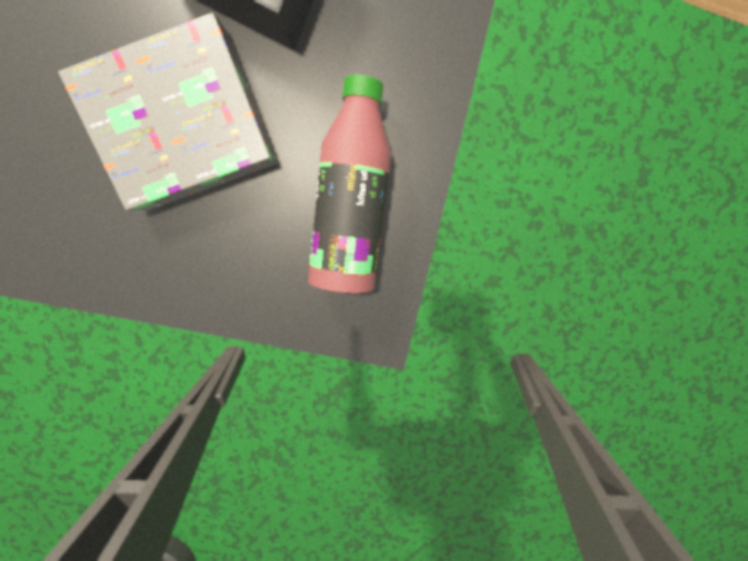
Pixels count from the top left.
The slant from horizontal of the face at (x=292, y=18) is 90 deg.
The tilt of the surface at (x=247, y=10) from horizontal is 90 deg.
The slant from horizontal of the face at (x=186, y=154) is 0 deg.
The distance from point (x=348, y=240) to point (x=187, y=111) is 15.3 cm.
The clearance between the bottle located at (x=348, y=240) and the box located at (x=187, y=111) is 3.8 cm.
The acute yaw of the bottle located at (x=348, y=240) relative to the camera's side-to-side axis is 83 deg.
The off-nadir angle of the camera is 11 deg.
